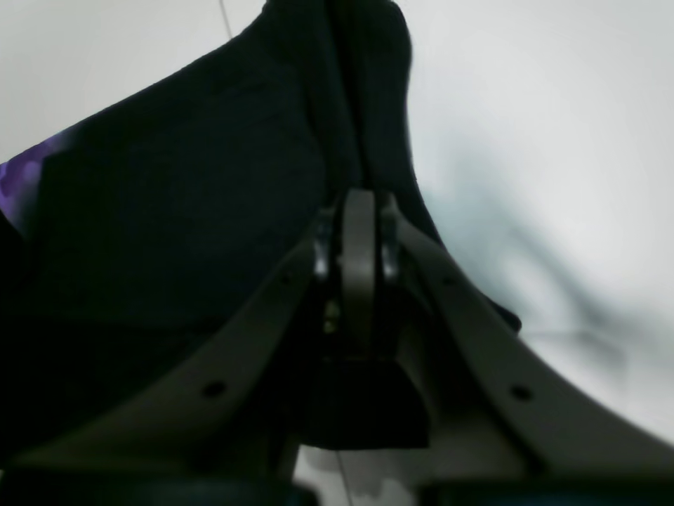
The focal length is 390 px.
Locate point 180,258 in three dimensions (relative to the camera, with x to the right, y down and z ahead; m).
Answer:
(-0.075, 0.003, 0.191)

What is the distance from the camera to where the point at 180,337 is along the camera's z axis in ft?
0.622

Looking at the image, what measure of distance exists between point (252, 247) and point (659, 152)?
16.7 cm

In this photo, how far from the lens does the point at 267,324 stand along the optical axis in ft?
0.242

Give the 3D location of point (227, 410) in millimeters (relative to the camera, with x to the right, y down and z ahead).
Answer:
(-15, 22, 55)

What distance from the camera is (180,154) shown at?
0.678 feet

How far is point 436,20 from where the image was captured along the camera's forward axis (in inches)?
6.33

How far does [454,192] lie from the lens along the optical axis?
159 mm

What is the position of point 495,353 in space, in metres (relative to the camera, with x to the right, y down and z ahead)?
(0.027, 0.017, 0.064)

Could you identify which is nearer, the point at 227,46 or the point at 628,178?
the point at 628,178

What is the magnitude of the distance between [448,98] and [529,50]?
3.6 cm

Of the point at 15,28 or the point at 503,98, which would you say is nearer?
the point at 503,98

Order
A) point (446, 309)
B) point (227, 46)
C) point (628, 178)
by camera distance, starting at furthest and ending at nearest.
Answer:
point (227, 46), point (628, 178), point (446, 309)

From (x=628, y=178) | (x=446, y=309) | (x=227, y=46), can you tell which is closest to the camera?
(x=446, y=309)

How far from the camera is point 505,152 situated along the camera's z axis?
0.152 meters

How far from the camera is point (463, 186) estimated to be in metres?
0.157

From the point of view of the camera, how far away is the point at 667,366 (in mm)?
134

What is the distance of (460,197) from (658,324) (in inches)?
3.46

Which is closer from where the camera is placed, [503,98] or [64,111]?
[503,98]

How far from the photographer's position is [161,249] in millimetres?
196

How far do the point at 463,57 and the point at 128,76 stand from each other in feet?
0.582

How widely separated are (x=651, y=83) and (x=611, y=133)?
0.072ft

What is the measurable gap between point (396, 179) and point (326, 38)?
7.0 cm
